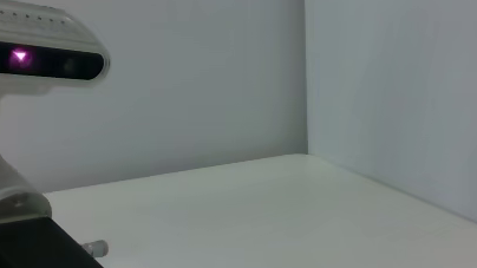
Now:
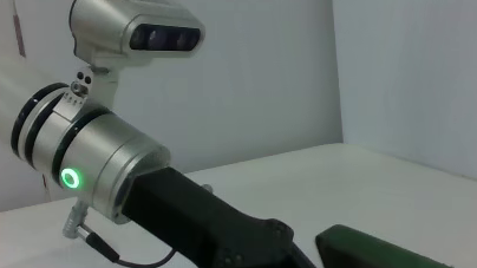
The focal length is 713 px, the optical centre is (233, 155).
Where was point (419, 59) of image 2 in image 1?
[388, 77]
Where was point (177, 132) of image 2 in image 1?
[134, 136]
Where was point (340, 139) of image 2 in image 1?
[304, 150]
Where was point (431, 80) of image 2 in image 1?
[399, 101]
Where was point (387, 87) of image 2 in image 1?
[355, 103]
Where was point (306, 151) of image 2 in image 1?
[268, 162]
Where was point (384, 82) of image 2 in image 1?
[351, 97]
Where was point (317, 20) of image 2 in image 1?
[287, 27]
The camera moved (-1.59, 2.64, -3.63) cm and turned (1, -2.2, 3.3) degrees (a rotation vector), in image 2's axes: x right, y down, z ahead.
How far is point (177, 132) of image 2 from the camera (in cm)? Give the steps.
Same point in image 1: (134, 136)
Lens distortion: small
Without the rotation = (134, 136) rotated by (-1, 2.2, -3.3) degrees = (161, 153)
Disparity in y = 153 - 132 = 21 px
Pixels from centre = 153 - 155 = -2 px
Depth = (focal length · move down - pixels from centre · move ahead) / disparity = (713 · 2.64 - (-2) · (-3.63)) / 21 = (1882.32 - 7.26) / 21 = 1875.06 / 21 = 89.3 cm
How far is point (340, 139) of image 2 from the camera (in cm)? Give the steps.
Same point in image 1: (304, 150)
Lens distortion: small
Without the rotation = (304, 150) rotated by (-1, 2.2, -3.3) degrees = (332, 158)
Disparity in y = 158 - 139 = 19 px
Pixels from centre = 158 - 155 = 3 px
Depth = (focal length · move down - pixels from centre · move ahead) / disparity = (713 · 2.64 - 3 · (-3.63)) / 19 = (1882.32 - (-10.89)) / 19 = 1893.21 / 19 = 99.6 cm
